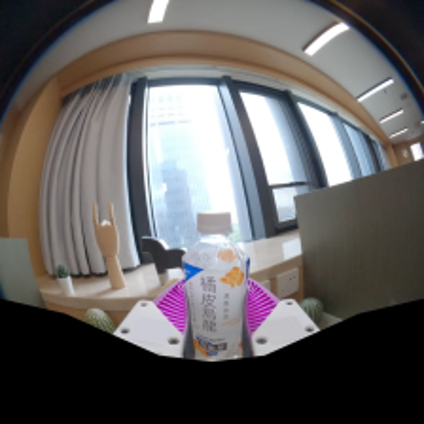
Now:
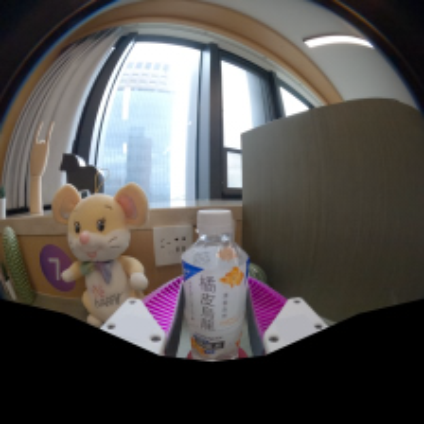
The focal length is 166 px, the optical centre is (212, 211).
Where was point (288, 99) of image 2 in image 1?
[308, 112]
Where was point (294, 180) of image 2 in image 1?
[339, 238]
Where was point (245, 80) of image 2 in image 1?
[266, 106]
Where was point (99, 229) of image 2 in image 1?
hidden
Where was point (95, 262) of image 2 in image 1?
hidden
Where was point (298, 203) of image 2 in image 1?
[342, 254]
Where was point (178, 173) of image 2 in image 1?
[233, 217]
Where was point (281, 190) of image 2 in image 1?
[330, 245]
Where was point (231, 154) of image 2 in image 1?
[276, 189]
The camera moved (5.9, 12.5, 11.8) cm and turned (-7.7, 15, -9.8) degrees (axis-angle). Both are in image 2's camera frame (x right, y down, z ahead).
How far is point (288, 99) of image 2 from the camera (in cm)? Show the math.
Match in image 1: (308, 112)
Lens distortion: too large to triangulate
Depth ≈ 142.4 cm
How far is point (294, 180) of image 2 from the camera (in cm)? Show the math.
Match in image 1: (339, 238)
Lens distortion: too large to triangulate
Depth ≈ 28.4 cm
